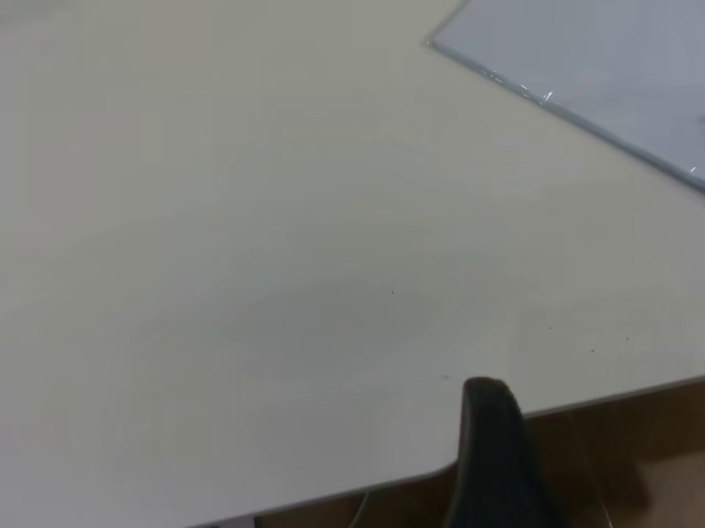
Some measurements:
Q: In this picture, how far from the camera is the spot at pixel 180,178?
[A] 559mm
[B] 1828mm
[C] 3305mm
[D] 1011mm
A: [A]
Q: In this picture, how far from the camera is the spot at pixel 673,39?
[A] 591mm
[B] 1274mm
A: [A]
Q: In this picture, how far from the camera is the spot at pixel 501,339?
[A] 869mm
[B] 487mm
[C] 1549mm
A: [B]
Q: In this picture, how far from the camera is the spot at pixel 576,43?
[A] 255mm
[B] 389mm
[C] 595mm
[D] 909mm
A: [C]
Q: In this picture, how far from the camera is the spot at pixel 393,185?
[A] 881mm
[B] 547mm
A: [B]
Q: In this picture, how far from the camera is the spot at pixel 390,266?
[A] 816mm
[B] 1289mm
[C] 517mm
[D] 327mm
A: [C]
